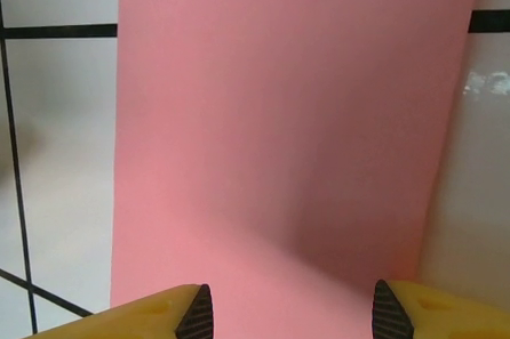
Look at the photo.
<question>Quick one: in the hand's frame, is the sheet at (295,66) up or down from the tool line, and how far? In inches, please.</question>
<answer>1.6 in up</answer>
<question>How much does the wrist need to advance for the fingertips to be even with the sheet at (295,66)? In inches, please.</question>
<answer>about 1.2 in</answer>
